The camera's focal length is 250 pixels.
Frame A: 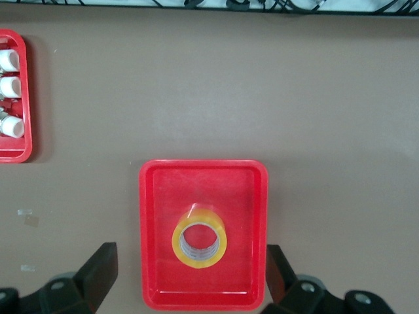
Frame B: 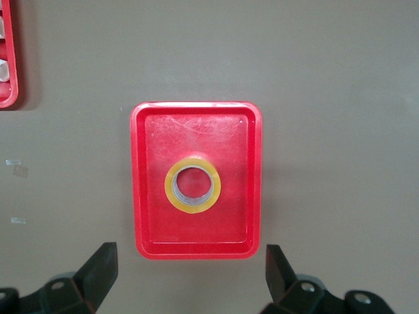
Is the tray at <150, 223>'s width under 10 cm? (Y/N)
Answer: N
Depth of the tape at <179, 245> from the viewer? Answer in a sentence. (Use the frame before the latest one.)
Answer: Seen from the camera, the tape at <179, 245> lies at a depth of 51.3 cm.
